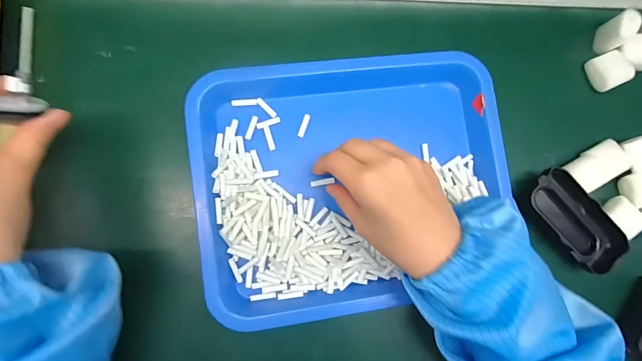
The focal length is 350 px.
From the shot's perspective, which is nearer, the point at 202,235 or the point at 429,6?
the point at 202,235

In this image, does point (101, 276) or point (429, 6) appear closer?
point (101, 276)

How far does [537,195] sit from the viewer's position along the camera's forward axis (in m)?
0.37

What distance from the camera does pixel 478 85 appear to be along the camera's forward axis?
1.093 feet

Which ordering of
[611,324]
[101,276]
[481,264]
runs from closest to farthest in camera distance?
[481,264] < [101,276] < [611,324]

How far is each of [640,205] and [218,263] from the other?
419mm

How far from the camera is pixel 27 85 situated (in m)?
0.23

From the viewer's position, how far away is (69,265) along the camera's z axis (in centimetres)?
24.6

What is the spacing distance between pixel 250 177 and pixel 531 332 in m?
0.24

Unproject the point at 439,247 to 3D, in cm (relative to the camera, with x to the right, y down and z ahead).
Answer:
(8.0, 4.5, 23.3)

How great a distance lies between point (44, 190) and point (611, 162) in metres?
0.54

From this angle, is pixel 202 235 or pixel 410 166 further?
pixel 202 235

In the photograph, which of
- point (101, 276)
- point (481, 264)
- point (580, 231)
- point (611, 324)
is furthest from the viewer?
point (580, 231)

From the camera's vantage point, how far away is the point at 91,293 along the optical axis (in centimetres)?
24.2

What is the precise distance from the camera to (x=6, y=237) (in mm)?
206

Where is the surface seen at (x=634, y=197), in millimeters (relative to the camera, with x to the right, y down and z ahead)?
(321, 18, 346)

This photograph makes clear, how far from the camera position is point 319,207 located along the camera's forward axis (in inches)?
12.95

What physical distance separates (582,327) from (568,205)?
0.413ft

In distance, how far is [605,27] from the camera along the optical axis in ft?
1.20

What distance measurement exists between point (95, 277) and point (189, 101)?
15.2 cm

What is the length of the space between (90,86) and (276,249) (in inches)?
8.93

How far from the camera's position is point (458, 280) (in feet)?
0.74

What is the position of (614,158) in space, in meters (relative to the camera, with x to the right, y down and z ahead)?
(0.301, -0.022, 0.348)
